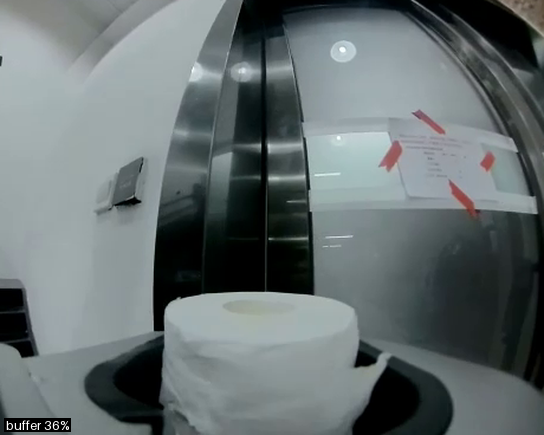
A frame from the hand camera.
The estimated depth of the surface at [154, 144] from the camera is 12.7 inches.
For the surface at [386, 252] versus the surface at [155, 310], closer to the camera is the surface at [155, 310].
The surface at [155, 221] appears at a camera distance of 10.3 inches.
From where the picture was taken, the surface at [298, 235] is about 14.6 inches away.
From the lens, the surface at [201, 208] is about 7.4 inches away.
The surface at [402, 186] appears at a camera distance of 14.0 inches.
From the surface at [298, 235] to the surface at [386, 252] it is 7.3 inches.
